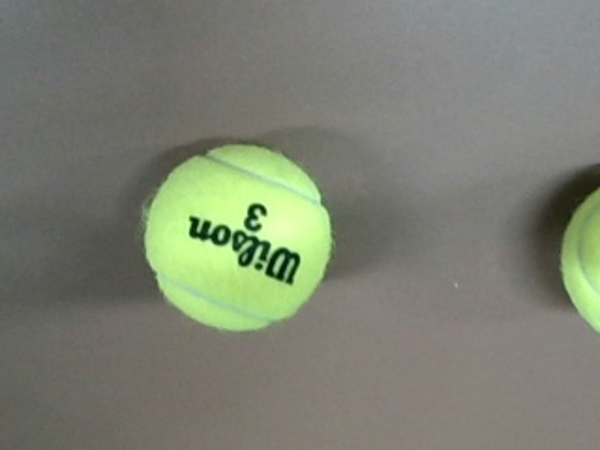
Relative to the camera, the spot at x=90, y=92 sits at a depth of 28.4 centimeters.
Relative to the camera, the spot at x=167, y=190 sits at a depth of 25.6 centimeters.
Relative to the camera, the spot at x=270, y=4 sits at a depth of 27.1 centimeters.
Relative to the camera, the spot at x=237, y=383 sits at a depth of 33.3 centimeters.
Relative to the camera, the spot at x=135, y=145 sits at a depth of 29.2 centimeters.
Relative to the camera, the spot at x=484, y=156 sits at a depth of 29.3 centimeters.
